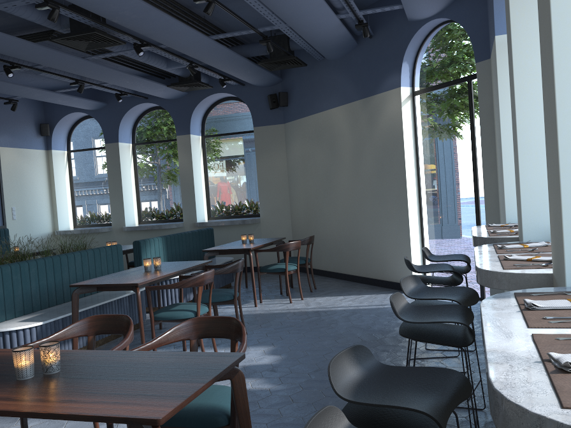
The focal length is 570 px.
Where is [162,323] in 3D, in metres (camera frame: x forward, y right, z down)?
(6.66, -1.44, 1.28)

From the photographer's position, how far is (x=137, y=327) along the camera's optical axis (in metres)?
6.43

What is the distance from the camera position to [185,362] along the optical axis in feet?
7.56

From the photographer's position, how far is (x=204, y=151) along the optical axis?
11.3 meters

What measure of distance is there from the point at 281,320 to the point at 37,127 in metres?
7.86

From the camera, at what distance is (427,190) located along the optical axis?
729 cm

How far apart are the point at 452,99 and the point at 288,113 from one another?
383 cm

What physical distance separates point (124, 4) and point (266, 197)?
206 inches

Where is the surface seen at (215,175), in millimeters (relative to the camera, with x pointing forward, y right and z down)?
(11246, -1399, -767)

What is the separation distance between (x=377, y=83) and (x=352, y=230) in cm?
222

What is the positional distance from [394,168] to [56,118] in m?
7.61

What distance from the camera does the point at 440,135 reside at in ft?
23.0

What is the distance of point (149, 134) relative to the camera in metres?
11.6

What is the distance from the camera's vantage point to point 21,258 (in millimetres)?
8313

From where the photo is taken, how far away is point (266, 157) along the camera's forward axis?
34.0 feet

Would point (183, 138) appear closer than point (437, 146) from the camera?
No

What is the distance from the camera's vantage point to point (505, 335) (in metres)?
1.46

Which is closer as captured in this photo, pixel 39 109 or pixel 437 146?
pixel 437 146

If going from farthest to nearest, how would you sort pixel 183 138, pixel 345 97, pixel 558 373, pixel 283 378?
pixel 183 138, pixel 345 97, pixel 283 378, pixel 558 373

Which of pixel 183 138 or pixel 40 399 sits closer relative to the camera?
pixel 40 399

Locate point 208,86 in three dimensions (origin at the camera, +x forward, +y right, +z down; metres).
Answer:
(10.12, -1.37, -2.29)

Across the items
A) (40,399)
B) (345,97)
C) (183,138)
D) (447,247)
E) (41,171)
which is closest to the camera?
(40,399)

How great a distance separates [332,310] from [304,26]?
3390 millimetres
